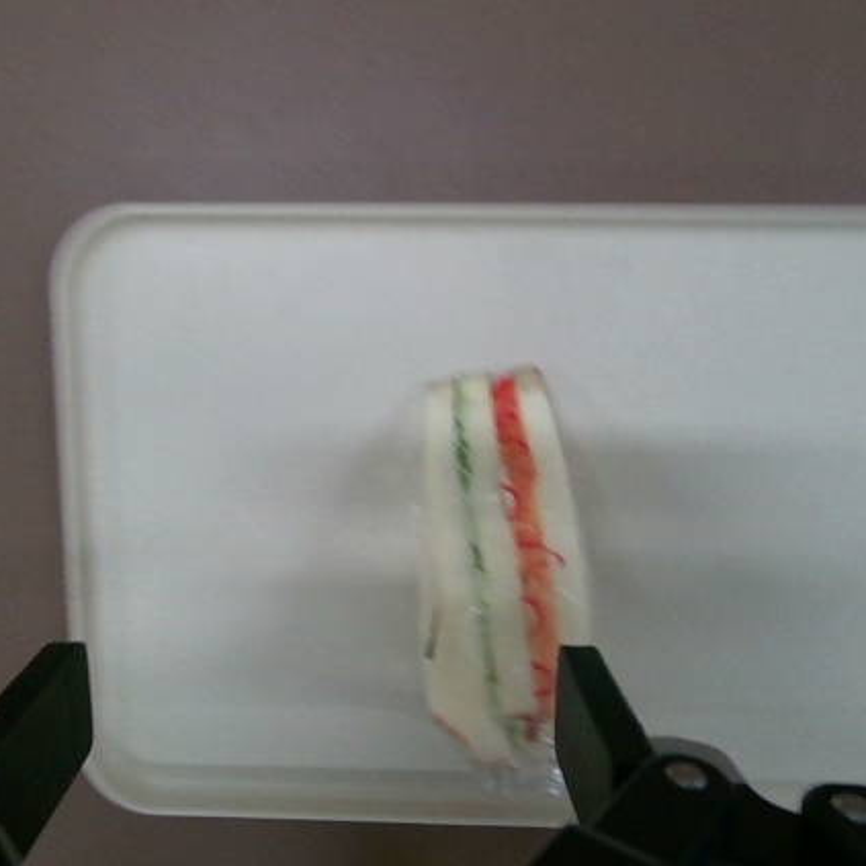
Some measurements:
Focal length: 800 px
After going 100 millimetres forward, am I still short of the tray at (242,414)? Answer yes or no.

Yes

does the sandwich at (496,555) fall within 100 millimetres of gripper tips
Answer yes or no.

No

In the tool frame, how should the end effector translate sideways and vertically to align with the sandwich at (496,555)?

52 millimetres to the right / 25 millimetres down

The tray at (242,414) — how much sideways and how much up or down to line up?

48 millimetres to the left / 18 millimetres up

